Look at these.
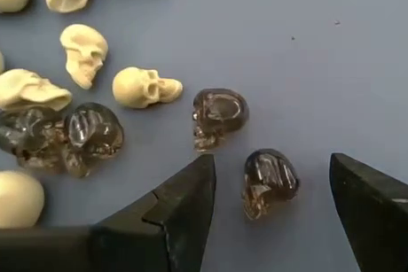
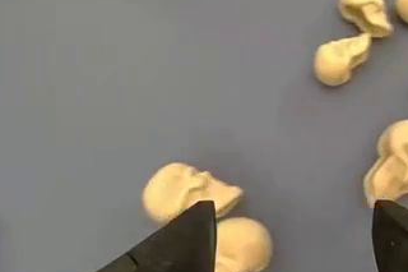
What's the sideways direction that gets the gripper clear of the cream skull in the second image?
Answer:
Left.
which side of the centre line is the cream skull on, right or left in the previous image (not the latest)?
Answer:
Left.
